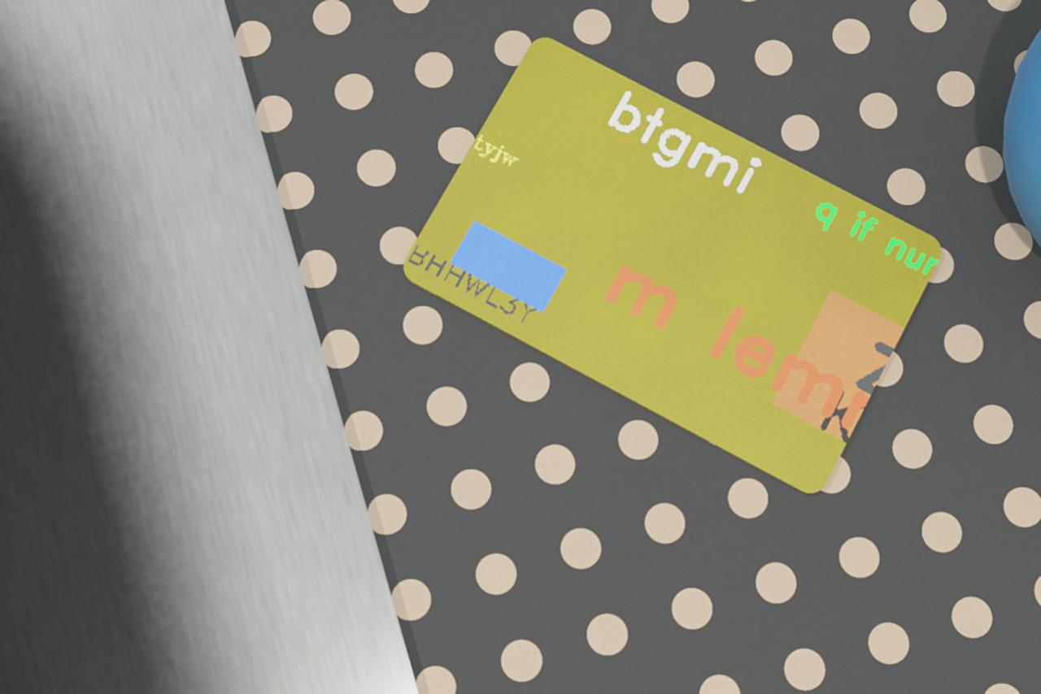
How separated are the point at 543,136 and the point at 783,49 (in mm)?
49

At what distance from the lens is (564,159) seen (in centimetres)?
29.1

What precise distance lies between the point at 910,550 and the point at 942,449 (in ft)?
0.063

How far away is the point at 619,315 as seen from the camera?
28.5 centimetres

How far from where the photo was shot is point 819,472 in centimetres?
28.0

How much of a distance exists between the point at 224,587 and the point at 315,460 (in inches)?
4.07

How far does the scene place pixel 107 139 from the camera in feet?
3.617

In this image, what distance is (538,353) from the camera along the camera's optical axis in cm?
28.4

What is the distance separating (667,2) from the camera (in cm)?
29.9

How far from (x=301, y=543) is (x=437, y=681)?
0.789 m

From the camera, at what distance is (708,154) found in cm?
29.2

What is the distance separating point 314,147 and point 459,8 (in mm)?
39

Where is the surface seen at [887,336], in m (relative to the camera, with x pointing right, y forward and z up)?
(0.067, 0.285, 0.002)

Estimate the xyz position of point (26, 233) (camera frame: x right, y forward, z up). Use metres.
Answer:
(-0.343, 1.087, 0.079)

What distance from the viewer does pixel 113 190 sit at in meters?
1.095

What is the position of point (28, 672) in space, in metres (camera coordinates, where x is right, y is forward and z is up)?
(-0.322, 1.024, -0.213)

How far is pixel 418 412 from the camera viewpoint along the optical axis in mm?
281

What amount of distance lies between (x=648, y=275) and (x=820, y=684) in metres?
0.079
